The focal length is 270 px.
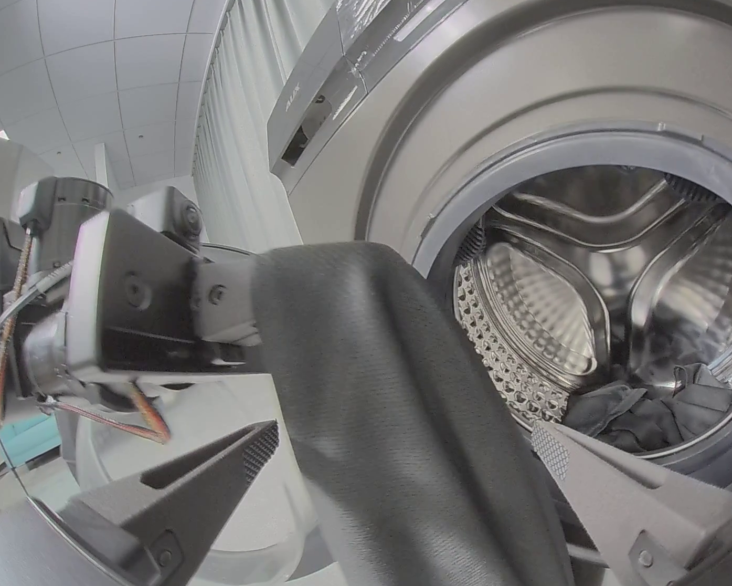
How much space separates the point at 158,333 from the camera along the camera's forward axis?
7.8 cm

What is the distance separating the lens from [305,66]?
9.13 inches

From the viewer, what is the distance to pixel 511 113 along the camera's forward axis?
123 millimetres

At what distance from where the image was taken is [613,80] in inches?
2.96

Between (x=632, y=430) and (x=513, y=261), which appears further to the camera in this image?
(x=513, y=261)

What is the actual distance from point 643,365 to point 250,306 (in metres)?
0.54

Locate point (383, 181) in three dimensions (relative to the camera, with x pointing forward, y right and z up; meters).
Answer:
(0.222, 0.014, 0.095)

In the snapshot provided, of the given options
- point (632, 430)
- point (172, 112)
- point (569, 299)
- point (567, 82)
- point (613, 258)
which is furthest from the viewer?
point (172, 112)

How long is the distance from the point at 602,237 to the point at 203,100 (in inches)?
144.01

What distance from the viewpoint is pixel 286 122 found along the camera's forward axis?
286 mm

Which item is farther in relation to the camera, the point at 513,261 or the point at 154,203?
the point at 513,261

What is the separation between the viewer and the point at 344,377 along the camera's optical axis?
86mm

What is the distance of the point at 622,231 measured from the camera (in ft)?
0.88

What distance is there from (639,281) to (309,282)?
426 millimetres

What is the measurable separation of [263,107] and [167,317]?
170.8 cm

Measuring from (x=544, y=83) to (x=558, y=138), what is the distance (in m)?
0.03

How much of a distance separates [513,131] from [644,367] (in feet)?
1.51

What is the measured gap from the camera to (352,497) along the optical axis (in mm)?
78

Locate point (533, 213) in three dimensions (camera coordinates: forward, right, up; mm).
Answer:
(377, 267, 128)

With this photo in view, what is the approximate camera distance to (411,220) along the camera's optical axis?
21.6cm

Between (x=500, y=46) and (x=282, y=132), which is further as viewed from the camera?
(x=282, y=132)

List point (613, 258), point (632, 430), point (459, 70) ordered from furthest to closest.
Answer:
1. point (613, 258)
2. point (632, 430)
3. point (459, 70)

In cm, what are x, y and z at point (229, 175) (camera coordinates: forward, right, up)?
(216.9, -121.9, 101.6)
